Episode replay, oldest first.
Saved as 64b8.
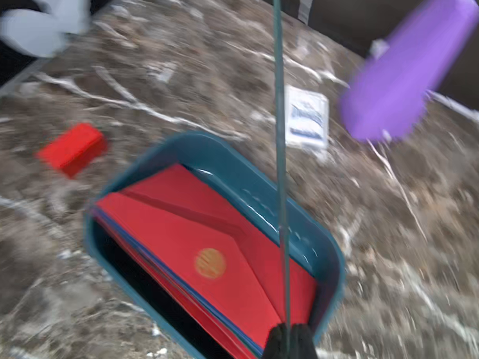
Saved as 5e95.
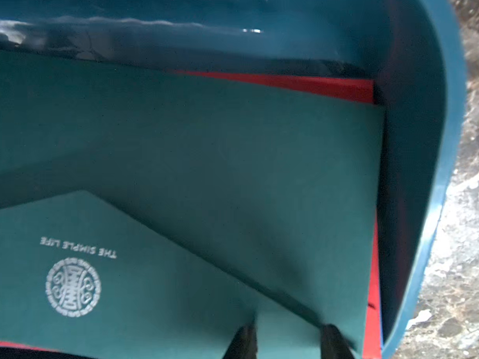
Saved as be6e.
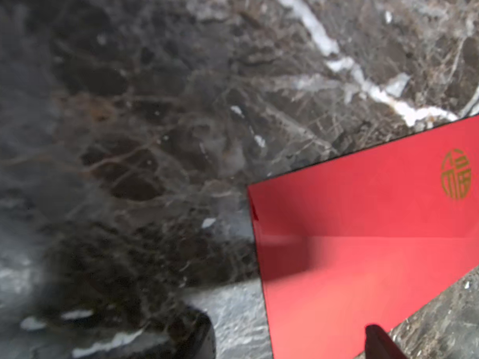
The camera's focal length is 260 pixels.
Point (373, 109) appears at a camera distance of 0.10 metres.
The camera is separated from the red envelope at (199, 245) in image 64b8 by 0.25 metres.
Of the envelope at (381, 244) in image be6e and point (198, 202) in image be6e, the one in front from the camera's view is point (198, 202) in image be6e.
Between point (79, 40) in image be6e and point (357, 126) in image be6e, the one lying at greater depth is point (357, 126) in image be6e.
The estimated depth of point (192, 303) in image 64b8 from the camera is 0.24 metres.
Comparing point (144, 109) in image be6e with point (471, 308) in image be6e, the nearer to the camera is point (144, 109) in image be6e.
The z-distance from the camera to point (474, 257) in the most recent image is 0.17 metres.
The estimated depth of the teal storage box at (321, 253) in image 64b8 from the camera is 0.30 metres.
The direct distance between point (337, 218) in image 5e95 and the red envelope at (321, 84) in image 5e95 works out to 0.06 metres.
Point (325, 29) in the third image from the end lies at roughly 0.51 metres from the camera.
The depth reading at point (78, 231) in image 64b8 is 0.33 metres.
